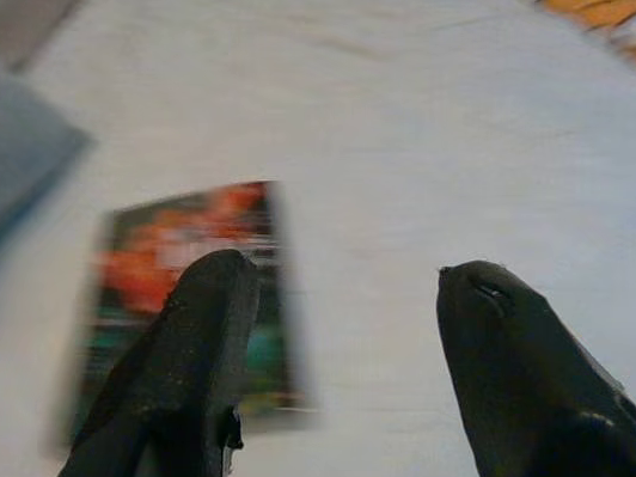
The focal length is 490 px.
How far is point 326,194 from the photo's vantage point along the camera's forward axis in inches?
16.58

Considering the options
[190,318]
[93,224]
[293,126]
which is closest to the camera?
[190,318]

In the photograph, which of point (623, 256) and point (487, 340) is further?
point (623, 256)

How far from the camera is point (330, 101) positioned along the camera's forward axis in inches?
21.37

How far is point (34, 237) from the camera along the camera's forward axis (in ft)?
1.279

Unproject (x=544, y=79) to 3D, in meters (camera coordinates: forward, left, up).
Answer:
(0.554, -0.257, 0.180)

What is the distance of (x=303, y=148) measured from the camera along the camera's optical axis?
18.67 inches

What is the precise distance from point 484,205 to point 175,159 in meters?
0.289

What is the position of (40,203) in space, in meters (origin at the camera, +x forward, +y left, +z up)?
(0.425, 0.247, 0.031)

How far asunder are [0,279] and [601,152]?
51.9 centimetres

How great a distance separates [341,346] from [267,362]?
50 millimetres

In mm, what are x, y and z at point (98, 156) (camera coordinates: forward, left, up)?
(481, 220, 82)

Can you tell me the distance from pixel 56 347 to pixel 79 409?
5.7 cm

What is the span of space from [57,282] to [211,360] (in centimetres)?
33.8

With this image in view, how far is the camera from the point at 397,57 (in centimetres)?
61.7

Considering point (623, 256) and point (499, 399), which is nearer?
point (499, 399)

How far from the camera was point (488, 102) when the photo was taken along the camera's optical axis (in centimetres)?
52.6

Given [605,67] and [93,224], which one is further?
[605,67]

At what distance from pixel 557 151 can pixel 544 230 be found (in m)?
0.114

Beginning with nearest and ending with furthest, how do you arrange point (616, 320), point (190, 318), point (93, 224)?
point (190, 318) < point (616, 320) < point (93, 224)

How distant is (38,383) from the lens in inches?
11.56

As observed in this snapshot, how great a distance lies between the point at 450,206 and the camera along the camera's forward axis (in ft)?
1.331

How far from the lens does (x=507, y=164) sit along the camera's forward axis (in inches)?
17.43
